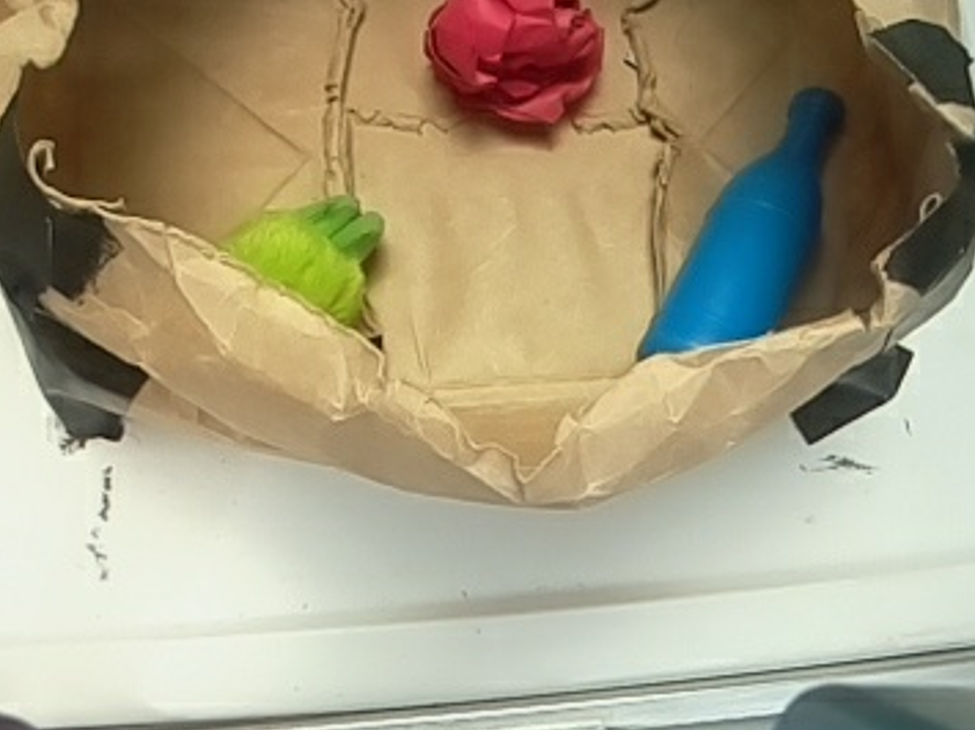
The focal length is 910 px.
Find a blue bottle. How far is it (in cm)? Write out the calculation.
Position in the image: (742, 251)
Opposite edges: (713, 211), (810, 262)
Size in the image = √((810 − 713)² + (262 − 211)²) = 110 px
Actual size ≈ 3.2 cm
Distance = focal length × actual size ÷ size in the image = 910 × 3.2 ÷ 110 = 26.5 cm
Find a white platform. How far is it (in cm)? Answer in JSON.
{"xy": [383, 605], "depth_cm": 28.6}
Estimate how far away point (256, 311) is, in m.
0.175
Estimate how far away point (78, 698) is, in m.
0.286
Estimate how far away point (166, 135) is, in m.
0.301
